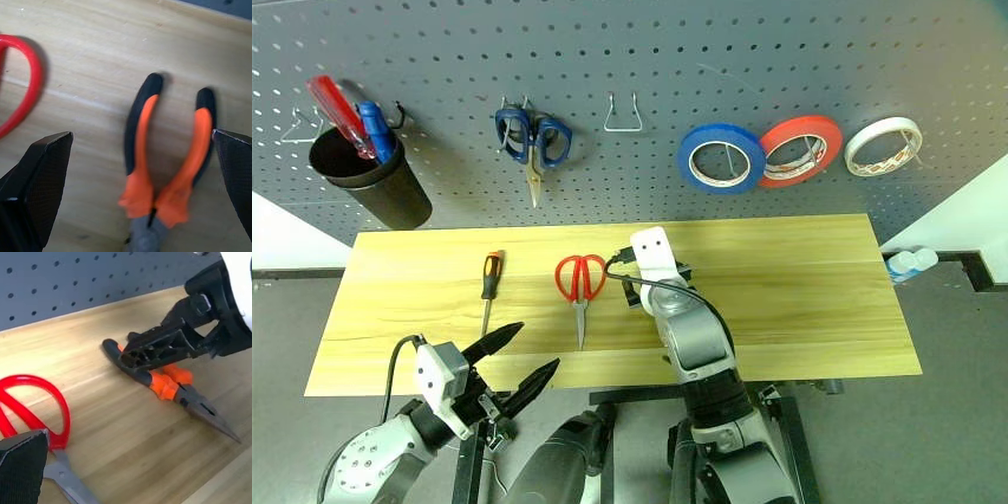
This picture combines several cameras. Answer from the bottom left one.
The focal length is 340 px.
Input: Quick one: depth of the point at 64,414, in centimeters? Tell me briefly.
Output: Looking through the camera, the point at 64,414 is about 27.7 cm away.
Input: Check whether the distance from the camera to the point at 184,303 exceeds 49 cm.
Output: No
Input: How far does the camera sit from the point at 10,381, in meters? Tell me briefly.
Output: In camera coordinates, the point at 10,381 has a depth of 0.289 m.
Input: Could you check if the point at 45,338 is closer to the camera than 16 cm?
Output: No
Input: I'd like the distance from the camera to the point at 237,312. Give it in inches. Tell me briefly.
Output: From the lens, the point at 237,312 is about 8.4 in away.
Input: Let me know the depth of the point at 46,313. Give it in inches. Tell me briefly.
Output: The point at 46,313 lies at roughly 14.5 in from the camera.
